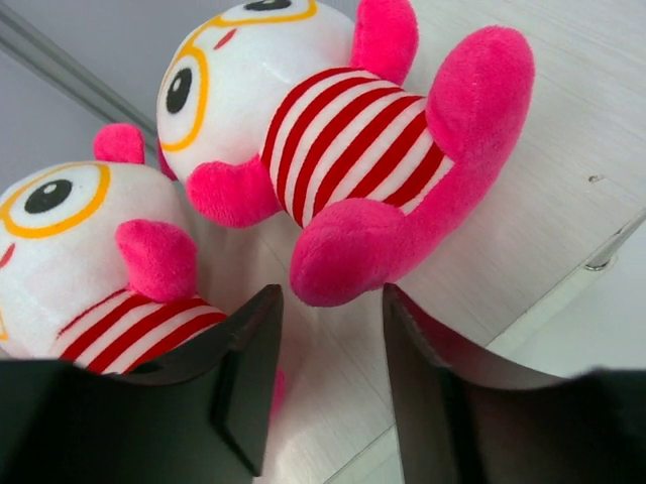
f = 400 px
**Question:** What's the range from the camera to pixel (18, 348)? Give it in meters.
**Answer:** 0.179 meters

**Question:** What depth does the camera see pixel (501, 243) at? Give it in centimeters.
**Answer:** 18.2 centimeters

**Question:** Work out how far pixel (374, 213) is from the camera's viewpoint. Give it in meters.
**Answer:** 0.138 meters

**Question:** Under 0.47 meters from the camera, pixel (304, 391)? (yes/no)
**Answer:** Yes

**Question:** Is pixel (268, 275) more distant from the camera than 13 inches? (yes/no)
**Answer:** No

